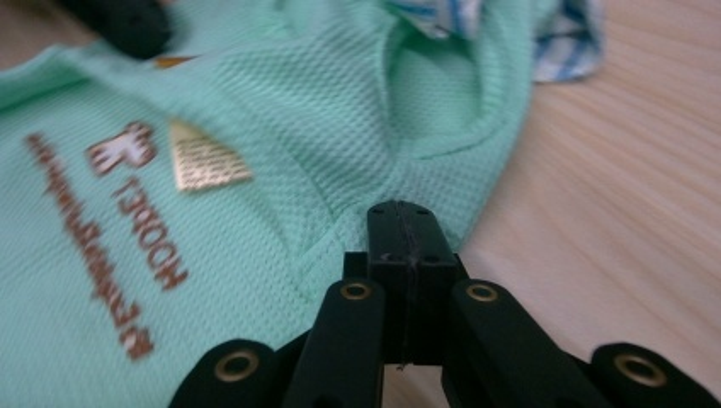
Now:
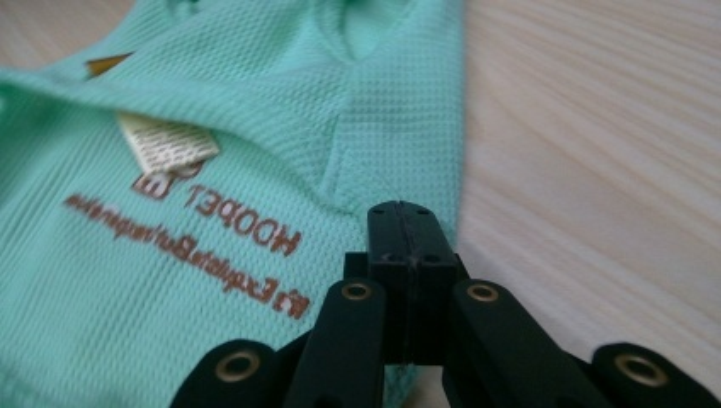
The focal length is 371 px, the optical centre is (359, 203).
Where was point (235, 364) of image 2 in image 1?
on the gripper
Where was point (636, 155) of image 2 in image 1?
[700, 303]
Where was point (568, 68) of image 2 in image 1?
[617, 178]
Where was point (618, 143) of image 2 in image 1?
[677, 284]
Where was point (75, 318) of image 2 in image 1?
out of view
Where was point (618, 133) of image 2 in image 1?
[676, 270]
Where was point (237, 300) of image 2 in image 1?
out of view
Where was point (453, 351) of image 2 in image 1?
on the gripper
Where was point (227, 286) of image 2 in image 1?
out of view
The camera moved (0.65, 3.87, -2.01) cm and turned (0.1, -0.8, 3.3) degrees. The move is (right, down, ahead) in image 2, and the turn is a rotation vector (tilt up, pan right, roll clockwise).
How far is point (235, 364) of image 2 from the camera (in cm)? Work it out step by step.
Same point in image 1: it moves with the camera, so can't triangulate
Depth ≈ 5.8 cm
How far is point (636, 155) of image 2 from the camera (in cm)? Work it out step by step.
Same point in image 1: (700, 303)
Lens distortion: small
Without the rotation = (700, 303) rotated by (-0.1, 0.8, -3.3) degrees = (715, 285)
Parallax in y = 285 − 155 = 130 px
Pixels from centre = 285 − 203 = 82 px
Depth = (focal length × move down − pixels from centre × move ahead) ÷ parallax = (371 × 3.87 − 82 × (-2.01)) ÷ 130 = (1435.77 − (-164.82)) ÷ 130 = 1600.59 ÷ 130 = 12.3 cm
